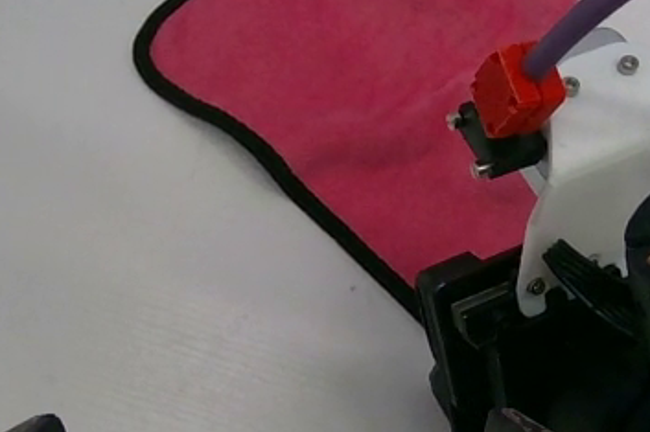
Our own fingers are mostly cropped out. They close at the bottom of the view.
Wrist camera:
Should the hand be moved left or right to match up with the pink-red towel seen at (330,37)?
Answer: right
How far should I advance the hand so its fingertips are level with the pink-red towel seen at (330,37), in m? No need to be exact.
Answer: 0.30
